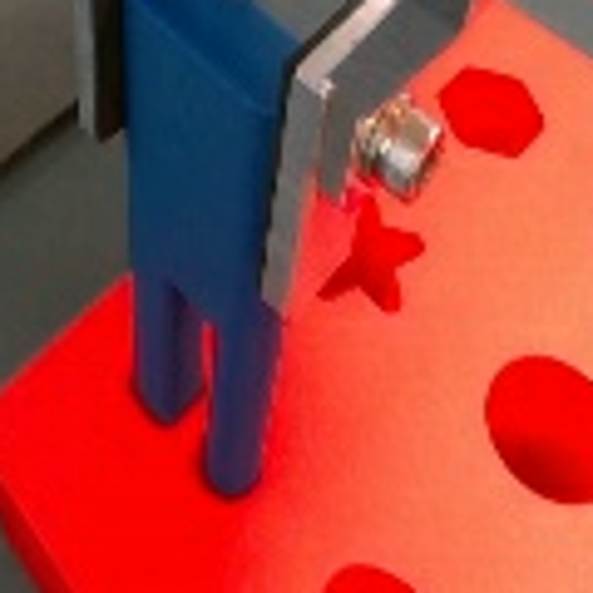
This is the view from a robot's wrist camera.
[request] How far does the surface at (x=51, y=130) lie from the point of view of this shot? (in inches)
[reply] 12.7
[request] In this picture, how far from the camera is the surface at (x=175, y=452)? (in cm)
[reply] 20.3
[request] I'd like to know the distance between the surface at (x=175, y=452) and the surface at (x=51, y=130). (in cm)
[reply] 16.4
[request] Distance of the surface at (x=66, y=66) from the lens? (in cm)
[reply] 31.8
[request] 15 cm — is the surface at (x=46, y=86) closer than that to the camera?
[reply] No.
